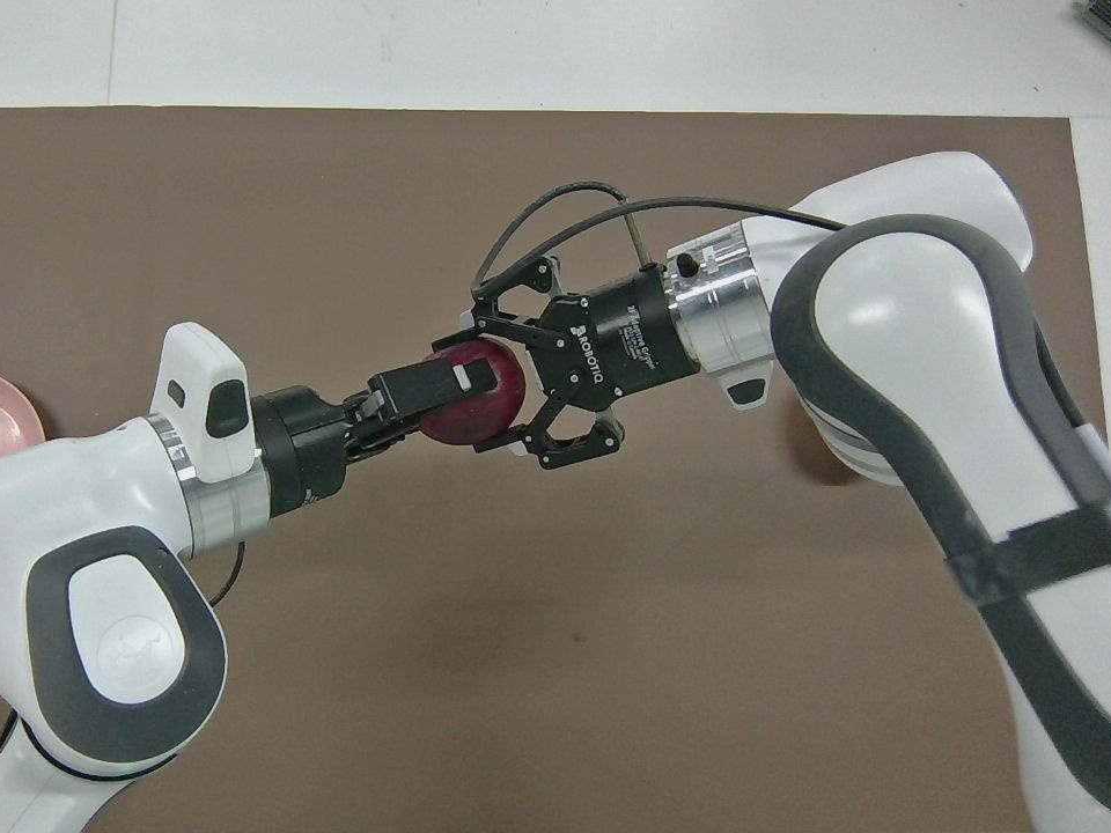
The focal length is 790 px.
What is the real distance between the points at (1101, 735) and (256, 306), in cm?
79.2
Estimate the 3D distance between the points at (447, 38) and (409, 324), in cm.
35.7
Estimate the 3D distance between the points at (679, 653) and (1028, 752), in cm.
54.0
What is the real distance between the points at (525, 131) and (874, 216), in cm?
62.2
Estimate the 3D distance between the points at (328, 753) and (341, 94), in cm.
74.2
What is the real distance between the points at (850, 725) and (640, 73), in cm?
77.2
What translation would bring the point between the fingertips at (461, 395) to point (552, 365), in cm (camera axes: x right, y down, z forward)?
6.2, -1.9, -4.6
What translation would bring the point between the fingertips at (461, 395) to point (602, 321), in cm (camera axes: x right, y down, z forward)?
8.8, -4.5, -8.7
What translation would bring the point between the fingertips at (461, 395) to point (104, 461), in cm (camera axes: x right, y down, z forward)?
-19.3, 4.0, -17.0
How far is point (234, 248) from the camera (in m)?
0.901
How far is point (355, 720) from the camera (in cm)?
83.7
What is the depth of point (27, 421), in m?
0.859
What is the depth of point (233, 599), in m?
0.851
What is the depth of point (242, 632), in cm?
84.8
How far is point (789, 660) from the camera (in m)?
0.849
